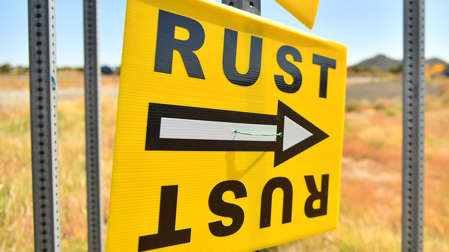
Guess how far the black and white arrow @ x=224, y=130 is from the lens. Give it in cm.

58.8

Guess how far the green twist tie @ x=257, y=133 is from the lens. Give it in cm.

61.8

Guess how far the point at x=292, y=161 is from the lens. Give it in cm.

67.2

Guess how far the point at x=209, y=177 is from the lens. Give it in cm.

57.7

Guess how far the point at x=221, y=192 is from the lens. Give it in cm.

59.1

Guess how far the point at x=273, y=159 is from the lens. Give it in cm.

64.5

